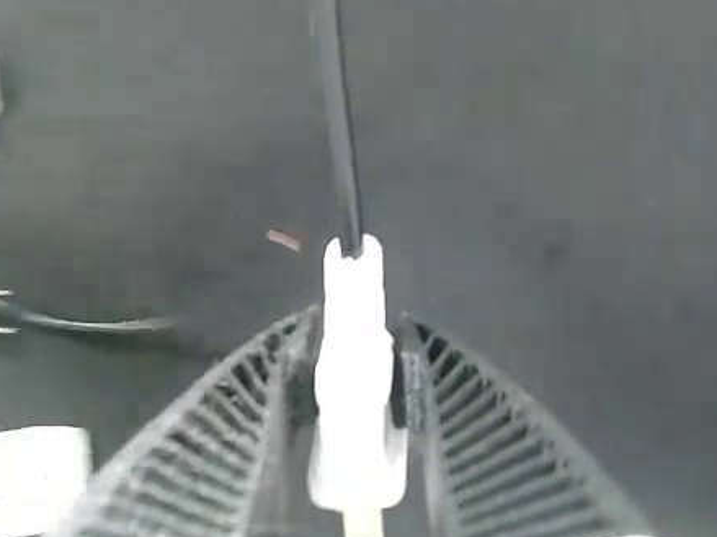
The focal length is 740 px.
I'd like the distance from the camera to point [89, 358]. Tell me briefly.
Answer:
Along the camera's viewing axis, point [89, 358] is 24.9 cm out.
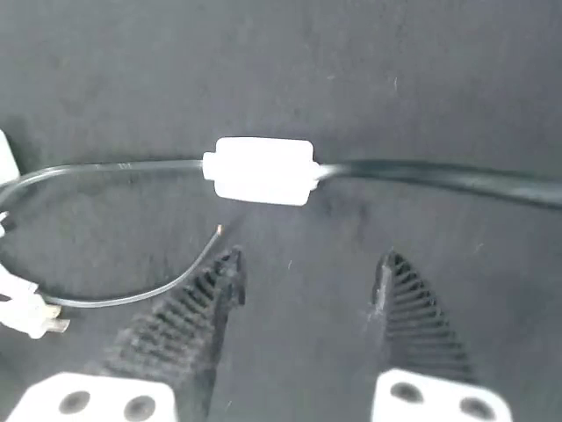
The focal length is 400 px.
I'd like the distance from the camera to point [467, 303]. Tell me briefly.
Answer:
Along the camera's viewing axis, point [467, 303] is 22.6 cm out.
